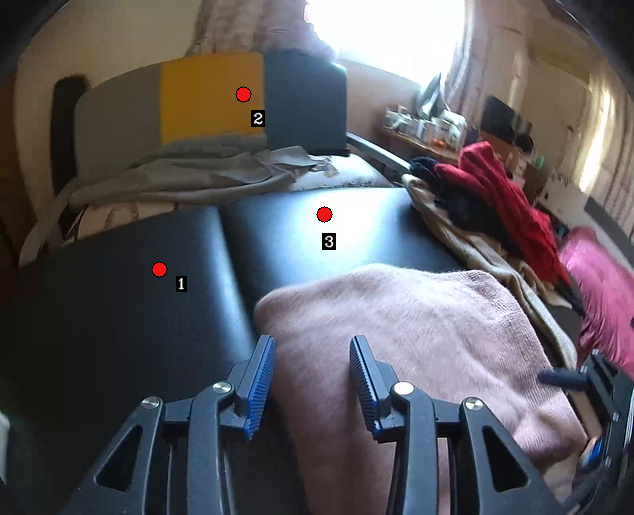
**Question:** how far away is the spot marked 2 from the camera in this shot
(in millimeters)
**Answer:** 636 mm

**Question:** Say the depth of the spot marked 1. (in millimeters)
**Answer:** 260 mm

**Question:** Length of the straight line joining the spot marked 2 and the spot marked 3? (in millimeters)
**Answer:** 620 mm

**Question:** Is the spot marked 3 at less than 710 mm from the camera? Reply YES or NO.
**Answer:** YES

